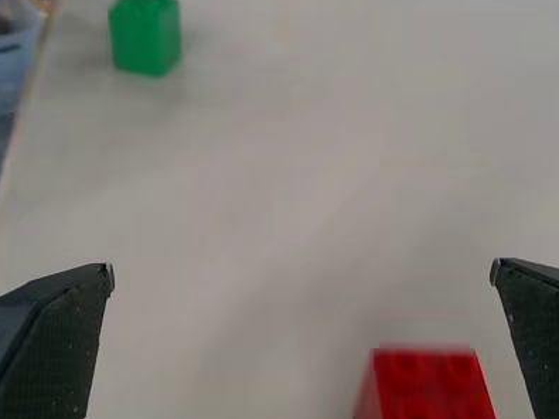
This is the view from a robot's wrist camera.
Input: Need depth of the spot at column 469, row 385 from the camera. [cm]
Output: Approx. 15.5 centimetres.
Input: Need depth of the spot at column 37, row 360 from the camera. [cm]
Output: Approx. 6.9 centimetres.
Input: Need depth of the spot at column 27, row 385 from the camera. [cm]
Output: Approx. 6.6 centimetres.
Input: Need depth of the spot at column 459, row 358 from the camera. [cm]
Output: Approx. 16.0 centimetres.
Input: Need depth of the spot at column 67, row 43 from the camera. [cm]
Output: Approx. 36.8 centimetres.
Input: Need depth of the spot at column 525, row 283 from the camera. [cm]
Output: Approx. 9.3 centimetres.
